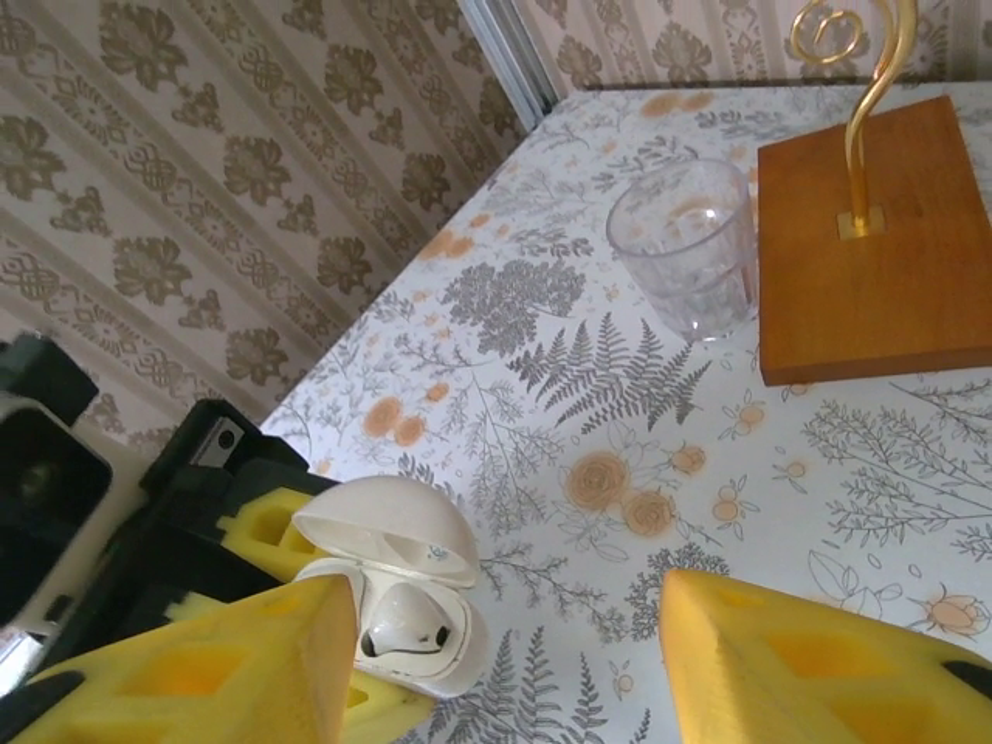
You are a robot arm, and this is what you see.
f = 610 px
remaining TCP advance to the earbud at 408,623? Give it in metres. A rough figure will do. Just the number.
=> 0.02
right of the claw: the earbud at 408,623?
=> nope
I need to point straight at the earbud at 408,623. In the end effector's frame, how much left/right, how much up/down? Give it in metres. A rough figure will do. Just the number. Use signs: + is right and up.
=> (-0.02, -0.03)
